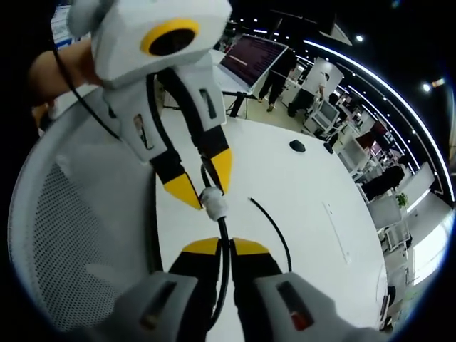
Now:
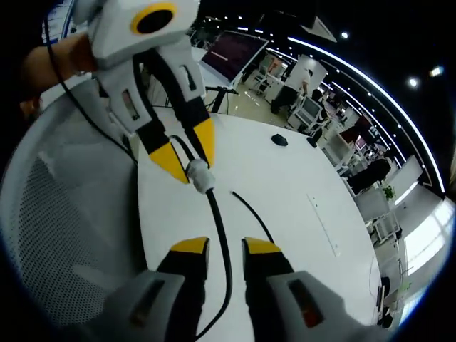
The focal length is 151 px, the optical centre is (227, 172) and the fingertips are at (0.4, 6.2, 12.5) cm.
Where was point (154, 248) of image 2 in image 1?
[168, 247]
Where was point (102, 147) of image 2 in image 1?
[118, 149]
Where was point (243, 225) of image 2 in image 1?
[259, 232]
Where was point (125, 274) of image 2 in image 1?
[139, 271]
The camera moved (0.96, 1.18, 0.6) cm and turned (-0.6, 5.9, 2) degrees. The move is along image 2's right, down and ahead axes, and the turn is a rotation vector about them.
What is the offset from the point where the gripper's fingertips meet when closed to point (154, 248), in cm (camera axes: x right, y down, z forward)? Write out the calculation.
In image 1: (168, 247)
Lens distortion: too large to triangulate
Depth ≈ 23.1 cm
Right of the camera ≈ -13.5 cm
Down from the camera ≈ 14.1 cm
From the fingertips = (right, down, depth) − fingertips = (-13.5, 14.1, 23.1) − (0.4, 6.2, 12.5) = (-13.9, 7.9, 10.6) cm
If I closed now, would that point be between the fingertips? no
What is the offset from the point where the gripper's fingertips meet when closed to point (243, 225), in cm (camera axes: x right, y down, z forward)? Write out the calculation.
In image 1: (259, 232)
Lens distortion: small
Without the rotation = (259, 232) rotated by (0.6, -5.9, -2) degrees = (245, 228)
Shift in y = 228 − 225 = 3 px, too small to triangulate
Depth ≈ 34.2 cm
Right of the camera ≈ 3.8 cm
Down from the camera ≈ 12.6 cm
From the fingertips = (right, down, depth) − fingertips = (3.8, 12.6, 34.2) − (0.4, 6.2, 12.5) = (3.4, 6.4, 21.7) cm
If I closed now, would that point be between the fingertips? no
